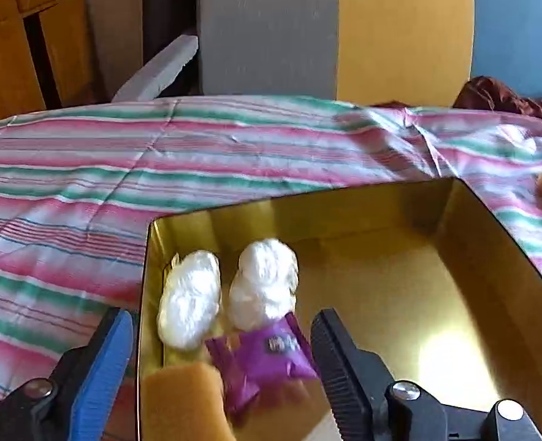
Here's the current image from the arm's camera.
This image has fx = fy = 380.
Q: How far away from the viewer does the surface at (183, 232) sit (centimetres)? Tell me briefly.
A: The surface at (183, 232) sits 29.5 cm from the camera.
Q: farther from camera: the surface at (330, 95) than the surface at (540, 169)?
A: Yep
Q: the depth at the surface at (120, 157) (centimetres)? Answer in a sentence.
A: Along the camera's viewing axis, the surface at (120, 157) is 44.3 cm out.
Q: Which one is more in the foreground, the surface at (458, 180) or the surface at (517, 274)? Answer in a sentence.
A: Comparing how far the surface at (458, 180) and the surface at (517, 274) are from the camera, the nearer is the surface at (517, 274).
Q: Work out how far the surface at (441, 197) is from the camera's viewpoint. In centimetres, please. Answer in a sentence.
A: The photo places the surface at (441, 197) at a depth of 32.5 cm.
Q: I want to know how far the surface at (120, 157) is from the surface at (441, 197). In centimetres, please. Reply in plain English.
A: Straight-line distance, the surface at (120, 157) to the surface at (441, 197): 37.2 cm.
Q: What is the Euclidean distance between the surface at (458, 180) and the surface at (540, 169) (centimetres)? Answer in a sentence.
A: The straight-line distance between the surface at (458, 180) and the surface at (540, 169) is 22.6 cm.
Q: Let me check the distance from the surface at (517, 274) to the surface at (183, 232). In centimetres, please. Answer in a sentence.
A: The direct distance between the surface at (517, 274) and the surface at (183, 232) works out to 27.2 cm.
